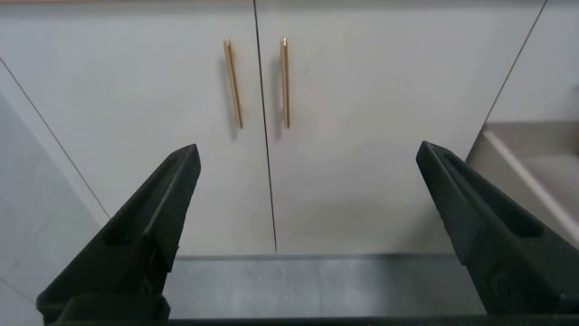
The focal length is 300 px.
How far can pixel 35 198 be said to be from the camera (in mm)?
511

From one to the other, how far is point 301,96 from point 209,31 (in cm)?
16.2

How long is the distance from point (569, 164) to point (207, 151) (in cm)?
70.8

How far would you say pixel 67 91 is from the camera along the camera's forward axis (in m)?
0.456

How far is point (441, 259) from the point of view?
871 mm

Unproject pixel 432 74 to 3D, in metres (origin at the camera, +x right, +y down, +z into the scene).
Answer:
(0.220, -0.139, 0.443)

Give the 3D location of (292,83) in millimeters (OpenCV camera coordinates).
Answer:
(7, -126, 448)

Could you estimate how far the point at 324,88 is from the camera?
455mm

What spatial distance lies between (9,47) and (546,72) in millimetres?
799

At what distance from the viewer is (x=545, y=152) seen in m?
0.553

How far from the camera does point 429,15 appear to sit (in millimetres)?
385

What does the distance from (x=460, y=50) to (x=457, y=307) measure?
0.694 m

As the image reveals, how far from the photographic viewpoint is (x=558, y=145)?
54.8 centimetres

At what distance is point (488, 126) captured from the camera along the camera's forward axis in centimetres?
51.2

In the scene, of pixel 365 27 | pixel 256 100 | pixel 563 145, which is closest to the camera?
pixel 365 27

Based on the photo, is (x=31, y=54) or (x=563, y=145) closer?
(x=31, y=54)

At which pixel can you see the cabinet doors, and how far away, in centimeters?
(362, 135), 51.7 centimeters

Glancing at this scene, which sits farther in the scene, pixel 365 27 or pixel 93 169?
pixel 93 169
